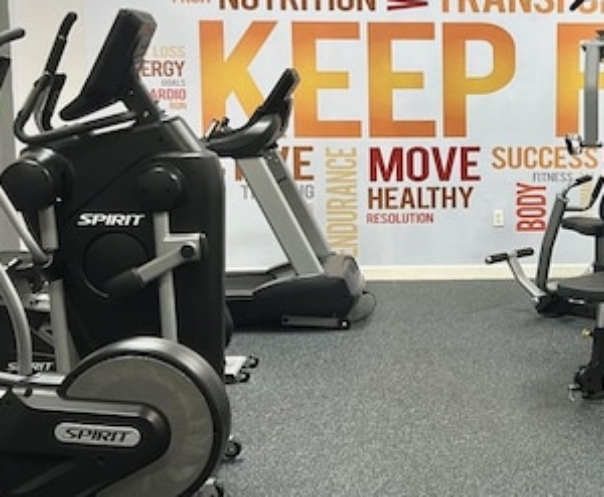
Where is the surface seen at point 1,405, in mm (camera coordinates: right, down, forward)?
(-588, 307, 2067)

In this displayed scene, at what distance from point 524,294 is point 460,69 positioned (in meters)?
1.60

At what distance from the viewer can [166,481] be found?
2091 millimetres

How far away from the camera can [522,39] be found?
22.6ft

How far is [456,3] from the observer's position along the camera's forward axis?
685 centimetres

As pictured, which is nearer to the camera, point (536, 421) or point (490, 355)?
point (536, 421)

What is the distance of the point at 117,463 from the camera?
80.3 inches

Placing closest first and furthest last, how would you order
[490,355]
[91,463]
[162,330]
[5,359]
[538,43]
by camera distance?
[91,463], [162,330], [5,359], [490,355], [538,43]

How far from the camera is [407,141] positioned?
7.00 meters

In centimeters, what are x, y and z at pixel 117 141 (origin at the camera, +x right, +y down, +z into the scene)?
(-62, -36, 352)

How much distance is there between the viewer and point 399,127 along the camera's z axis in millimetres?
6979

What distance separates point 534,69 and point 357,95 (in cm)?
121

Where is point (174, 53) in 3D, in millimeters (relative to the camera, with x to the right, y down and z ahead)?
(-847, -1301, 6940)

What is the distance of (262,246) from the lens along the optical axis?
23.2 feet

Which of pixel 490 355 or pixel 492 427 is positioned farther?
pixel 490 355

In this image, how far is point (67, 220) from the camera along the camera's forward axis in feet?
11.7

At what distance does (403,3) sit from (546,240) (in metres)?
2.03

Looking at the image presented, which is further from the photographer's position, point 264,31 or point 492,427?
point 264,31

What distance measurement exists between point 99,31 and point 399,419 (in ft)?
12.9

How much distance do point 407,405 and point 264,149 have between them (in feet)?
5.59

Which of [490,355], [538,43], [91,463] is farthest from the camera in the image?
[538,43]

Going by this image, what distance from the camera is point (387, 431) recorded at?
4.07 m

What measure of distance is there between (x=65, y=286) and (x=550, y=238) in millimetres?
3138
